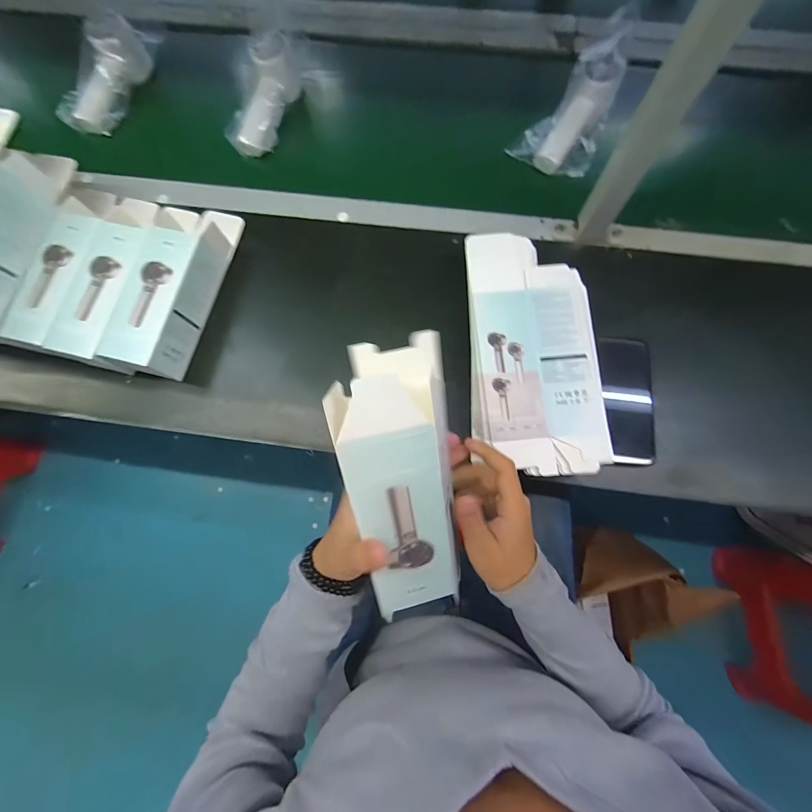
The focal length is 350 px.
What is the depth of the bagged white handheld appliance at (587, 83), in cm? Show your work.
Edges: (636, 4), (516, 159)
Real size ~ 26.0 cm
Size in the image = sqrt((636 - 516)**2 + (159 - 4)**2) = 196 px
Depth = focal length * real size / size in the image = 350 * 26.0 / 196 = 46.4 cm
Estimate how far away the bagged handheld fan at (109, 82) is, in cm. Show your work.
Edges: (122, 15), (83, 133)
Real size ~ 18.1 cm
Size in the image = sqrt((122 - 83)**2 + (133 - 15)**2) = 124 px
Depth = focal length * real size / size in the image = 350 * 18.1 / 124 = 51.1 cm
